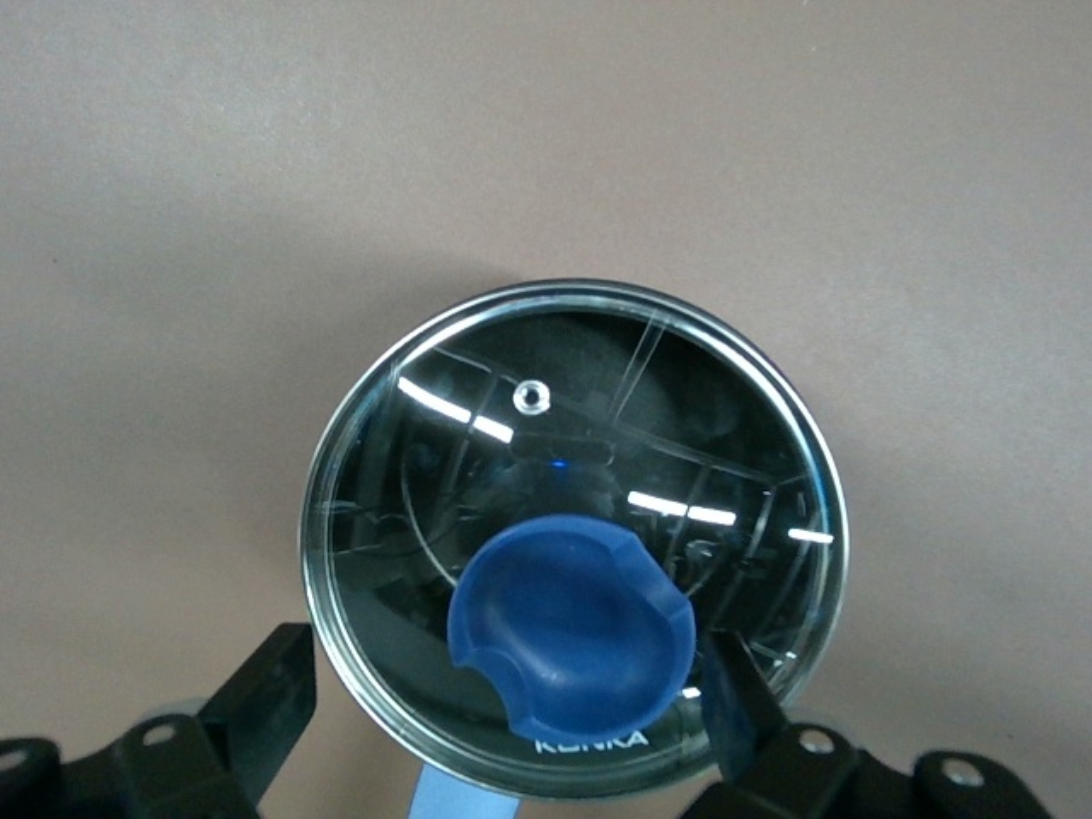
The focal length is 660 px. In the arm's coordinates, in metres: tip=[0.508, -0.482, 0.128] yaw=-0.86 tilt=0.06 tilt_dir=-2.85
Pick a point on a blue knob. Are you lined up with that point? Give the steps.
Blue knob: at (570, 625)
Where the gripper would land: (509, 666)
Gap right in the picture ≈ 0.014 m
Gap up in the picture ≈ 0.015 m
Picture right, in the arm's axes = (cos(yaw), sin(yaw)) = (cos(-0.86), sin(-0.86)) = (0.652, -0.758)
Picture up, in the arm's axes = (-sin(yaw), cos(yaw)) = (0.758, 0.652)
Move = gap right · picture right + gap up · picture up = 0.014 · (0.652, -0.758) + 0.015 · (0.758, 0.652) = (0.020, -0.001) m
New position = tip + move = (0.508, -0.482) + (0.020, -0.001) = (0.528, -0.483) m
Length of the move = √(0.020² + (-0.001)²) = 0.02002 m
Lined up (within 0.02 m)? 0.02002 ≥ 0.02, so no
